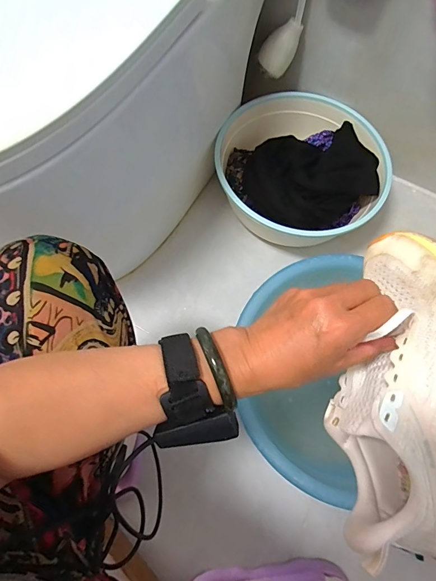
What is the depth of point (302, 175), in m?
0.69
